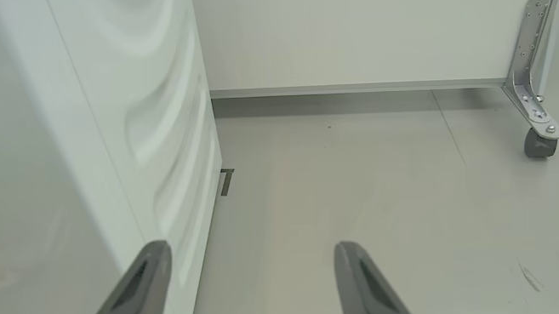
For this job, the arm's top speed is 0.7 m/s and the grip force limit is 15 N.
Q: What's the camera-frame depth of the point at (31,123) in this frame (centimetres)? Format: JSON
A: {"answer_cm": 25.2}
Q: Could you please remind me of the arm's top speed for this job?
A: 0.7 m/s
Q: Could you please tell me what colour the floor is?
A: Light grey
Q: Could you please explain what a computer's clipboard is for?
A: It temporarily holds copied or cut data so that it can be pasted elsewhere.
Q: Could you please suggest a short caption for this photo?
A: Gripper view beside a white panel
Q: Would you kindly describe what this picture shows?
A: Two dark gripper fingers point over a pale floor, with a ridged white panel on the left, a white surface behind, and a metal bracket with a wheel on the right.
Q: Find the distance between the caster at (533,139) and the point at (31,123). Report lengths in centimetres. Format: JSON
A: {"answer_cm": 79.4}
